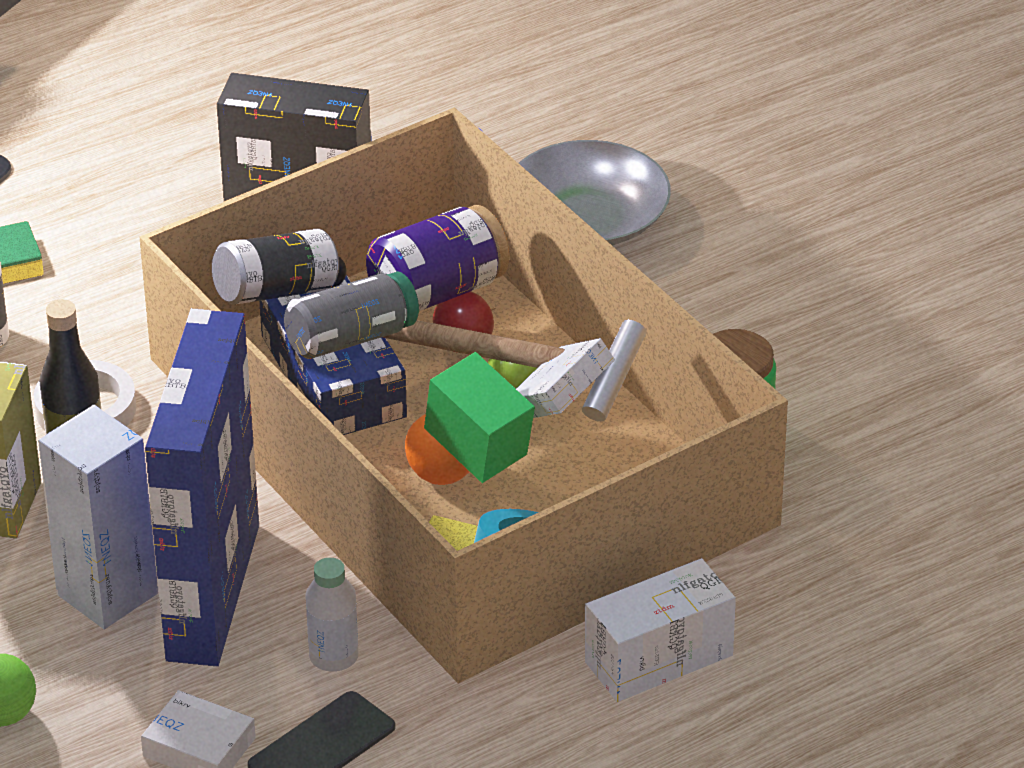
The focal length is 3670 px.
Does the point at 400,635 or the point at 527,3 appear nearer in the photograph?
the point at 400,635

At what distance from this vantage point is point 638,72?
4.380 metres

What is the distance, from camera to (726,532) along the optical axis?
3.731 metres

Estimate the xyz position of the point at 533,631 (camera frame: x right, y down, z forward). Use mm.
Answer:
(21, 245, 3635)

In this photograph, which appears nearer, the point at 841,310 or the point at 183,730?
the point at 183,730

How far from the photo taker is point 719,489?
3.684m

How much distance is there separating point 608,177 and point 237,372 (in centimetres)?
75.6

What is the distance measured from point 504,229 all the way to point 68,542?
67.7 cm

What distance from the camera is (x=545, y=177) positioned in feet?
13.769

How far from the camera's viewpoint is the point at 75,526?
3604 mm

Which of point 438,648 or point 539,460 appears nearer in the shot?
point 438,648

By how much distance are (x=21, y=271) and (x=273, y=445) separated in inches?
18.29

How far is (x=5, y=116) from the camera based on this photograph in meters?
4.323

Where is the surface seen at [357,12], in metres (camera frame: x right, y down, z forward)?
(-0.188, -0.453, 4.478)

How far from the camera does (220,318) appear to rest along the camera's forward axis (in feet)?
11.783

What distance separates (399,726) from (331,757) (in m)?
0.081

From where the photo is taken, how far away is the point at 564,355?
3.765 metres
